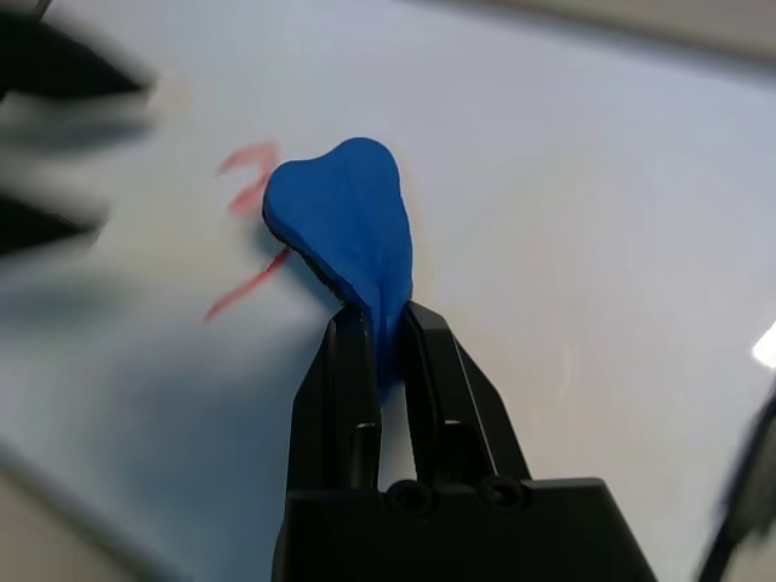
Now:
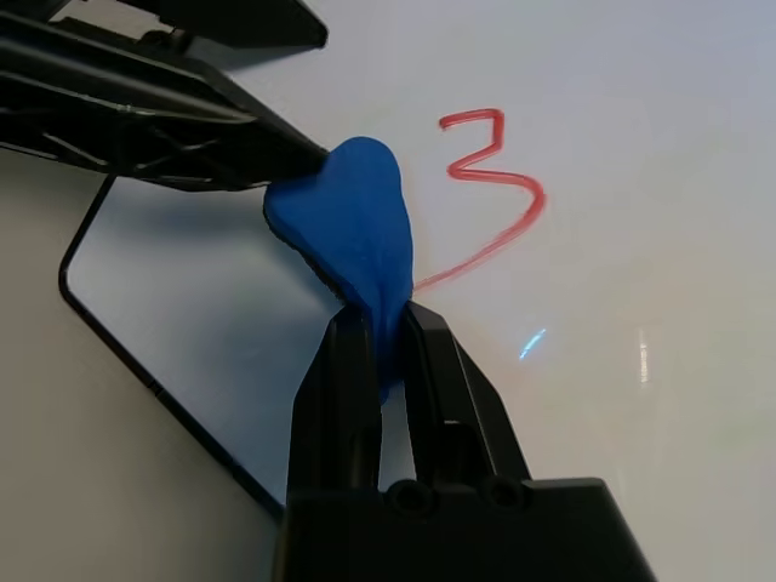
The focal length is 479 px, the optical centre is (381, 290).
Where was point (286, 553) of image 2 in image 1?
on the gripper
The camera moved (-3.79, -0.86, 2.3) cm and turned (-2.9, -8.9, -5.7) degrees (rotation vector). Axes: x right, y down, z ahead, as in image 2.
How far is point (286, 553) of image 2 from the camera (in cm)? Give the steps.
In image 1: it moves with the camera, so can't triangulate
Estimated depth ~ 6.0 cm
